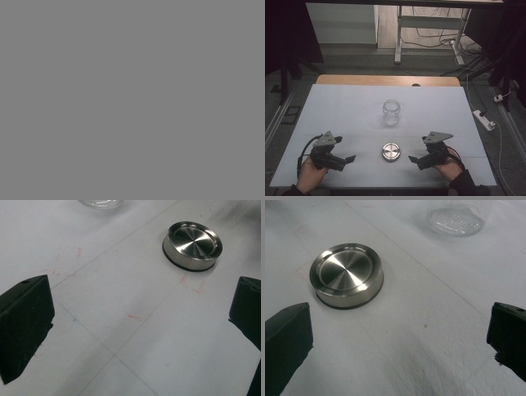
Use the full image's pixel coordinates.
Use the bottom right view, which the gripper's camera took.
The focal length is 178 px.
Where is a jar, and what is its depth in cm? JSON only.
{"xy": [455, 219], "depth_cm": 23.6}
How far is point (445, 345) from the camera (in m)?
0.15
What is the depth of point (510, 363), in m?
0.07
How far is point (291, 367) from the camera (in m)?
0.07
